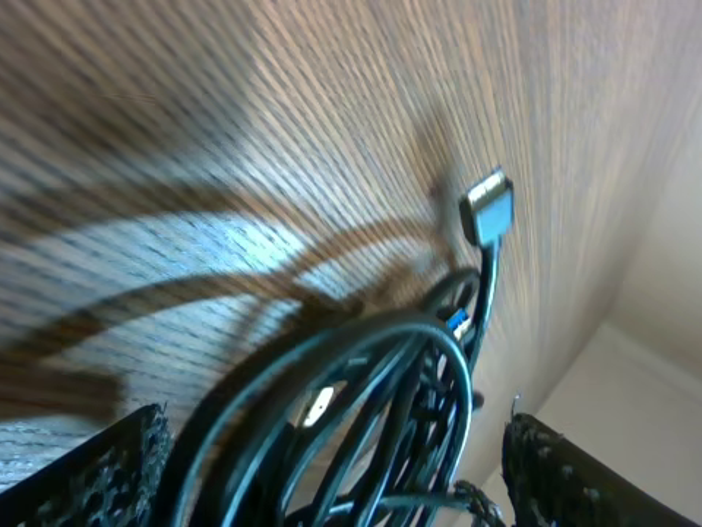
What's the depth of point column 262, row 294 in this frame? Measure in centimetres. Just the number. 11.0
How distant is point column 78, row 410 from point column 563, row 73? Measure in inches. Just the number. 7.1
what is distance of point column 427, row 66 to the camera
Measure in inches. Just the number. 4.4
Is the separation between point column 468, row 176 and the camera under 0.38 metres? yes
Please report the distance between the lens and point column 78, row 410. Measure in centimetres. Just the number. 8.7
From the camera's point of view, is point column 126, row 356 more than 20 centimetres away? no
